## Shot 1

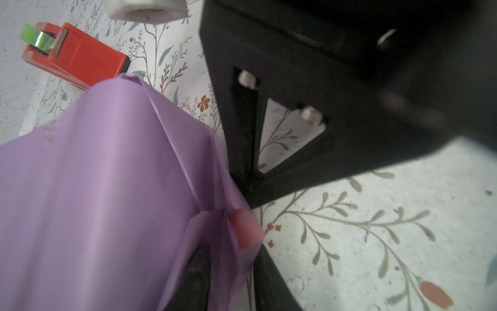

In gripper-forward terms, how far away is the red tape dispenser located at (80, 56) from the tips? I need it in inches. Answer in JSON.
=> {"result_in": 6.6}
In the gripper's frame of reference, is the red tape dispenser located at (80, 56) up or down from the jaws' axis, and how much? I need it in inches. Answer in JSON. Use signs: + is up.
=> {"up_in": 3.6}
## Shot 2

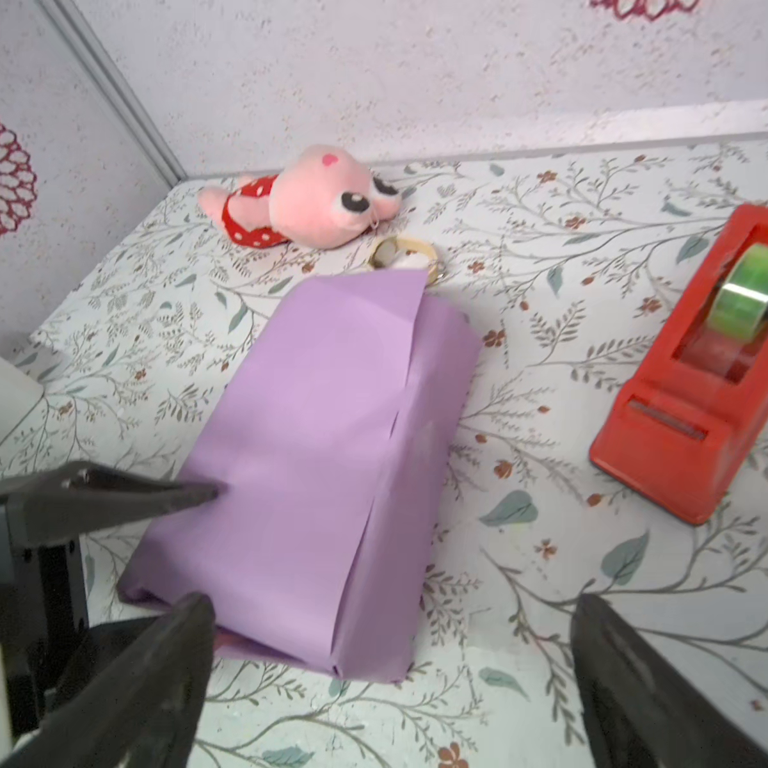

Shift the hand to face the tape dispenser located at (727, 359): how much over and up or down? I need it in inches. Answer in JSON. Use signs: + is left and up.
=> {"left_in": -6.4, "up_in": 0.0}
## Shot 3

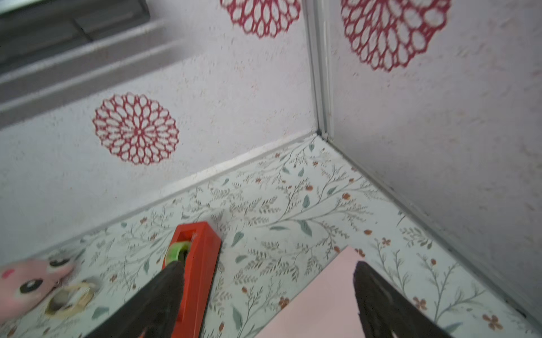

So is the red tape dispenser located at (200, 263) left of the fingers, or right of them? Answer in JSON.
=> {"result": "left"}
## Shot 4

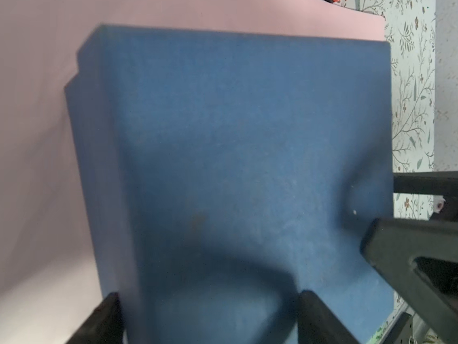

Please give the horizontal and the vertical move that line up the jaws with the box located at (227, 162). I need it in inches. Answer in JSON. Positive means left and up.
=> {"left_in": -0.2, "up_in": 2.0}
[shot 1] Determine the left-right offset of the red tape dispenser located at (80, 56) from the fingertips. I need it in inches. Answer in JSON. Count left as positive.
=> {"left_in": 6.8}
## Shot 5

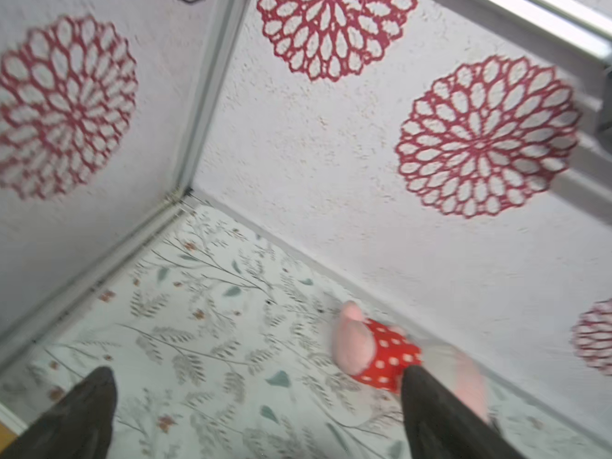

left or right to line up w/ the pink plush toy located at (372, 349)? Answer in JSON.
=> {"result": "right"}
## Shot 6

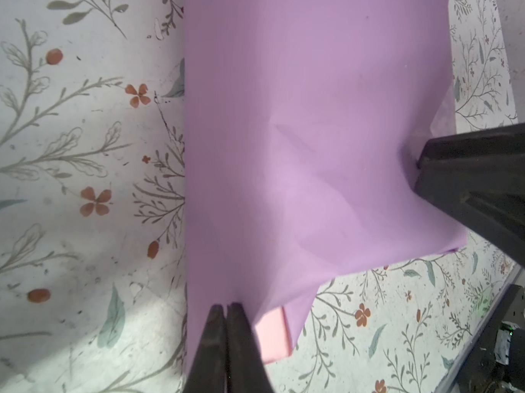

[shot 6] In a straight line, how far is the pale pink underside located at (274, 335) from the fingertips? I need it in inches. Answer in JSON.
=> {"result_in": 3.6}
